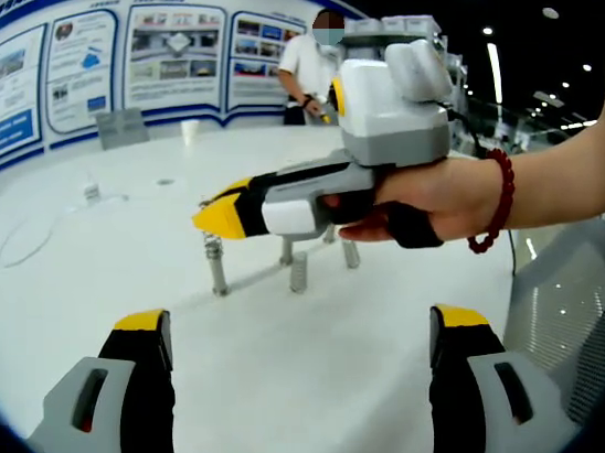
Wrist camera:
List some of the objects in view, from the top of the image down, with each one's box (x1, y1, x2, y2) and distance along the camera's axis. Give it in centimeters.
1. gray mesh chair: [96, 109, 149, 150], 140.7 cm
2. metal cylinder: [200, 202, 230, 296], 18.9 cm
3. metal cylinder: [323, 224, 336, 245], 30.2 cm
4. metal cylinder: [279, 237, 294, 266], 25.6 cm
5. metal cylinder: [341, 239, 360, 269], 27.1 cm
6. metal cylinder: [290, 252, 308, 294], 25.9 cm

